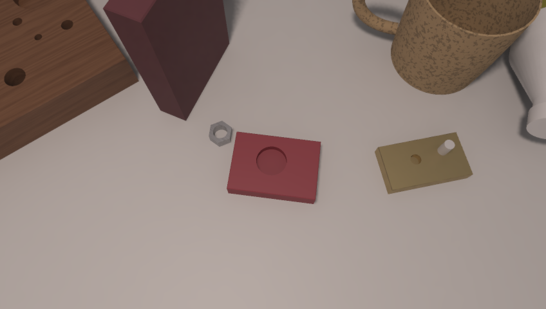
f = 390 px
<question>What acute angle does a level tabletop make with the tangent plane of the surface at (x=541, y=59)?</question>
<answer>60°</answer>
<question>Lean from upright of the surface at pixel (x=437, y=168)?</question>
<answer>90°</answer>
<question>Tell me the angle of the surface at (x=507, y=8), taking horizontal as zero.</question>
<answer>89°</answer>
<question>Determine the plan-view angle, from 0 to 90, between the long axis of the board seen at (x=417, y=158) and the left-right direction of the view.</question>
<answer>12°</answer>
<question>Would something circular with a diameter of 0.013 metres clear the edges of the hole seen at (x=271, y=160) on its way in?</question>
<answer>yes</answer>
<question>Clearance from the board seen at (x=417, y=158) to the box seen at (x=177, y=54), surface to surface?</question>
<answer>0.144 metres</answer>
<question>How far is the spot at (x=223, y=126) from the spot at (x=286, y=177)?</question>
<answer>0.065 metres</answer>
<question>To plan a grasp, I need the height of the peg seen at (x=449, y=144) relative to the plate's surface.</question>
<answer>0.013 metres</answer>
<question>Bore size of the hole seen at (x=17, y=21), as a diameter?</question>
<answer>0.007 metres</answer>
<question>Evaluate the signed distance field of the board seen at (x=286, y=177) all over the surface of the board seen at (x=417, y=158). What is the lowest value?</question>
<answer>0.043 metres</answer>
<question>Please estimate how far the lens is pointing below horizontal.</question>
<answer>69°</answer>
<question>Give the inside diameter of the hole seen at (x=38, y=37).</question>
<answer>0.006 metres</answer>
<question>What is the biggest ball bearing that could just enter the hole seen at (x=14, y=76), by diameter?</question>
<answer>0.015 metres</answer>
